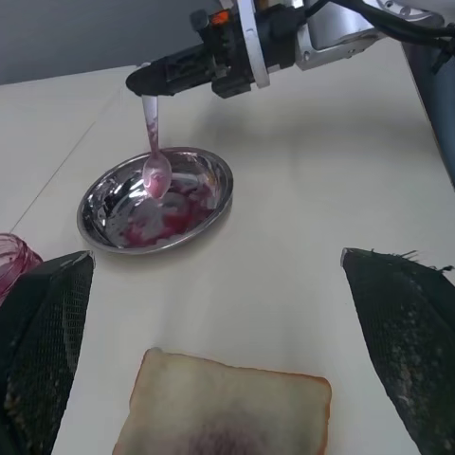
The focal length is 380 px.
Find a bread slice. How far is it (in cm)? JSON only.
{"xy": [193, 405], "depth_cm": 20.7}
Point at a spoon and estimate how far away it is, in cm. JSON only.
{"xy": [157, 168], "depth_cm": 36.5}
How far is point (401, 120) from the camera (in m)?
0.356
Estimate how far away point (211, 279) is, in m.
0.281
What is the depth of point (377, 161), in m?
0.327
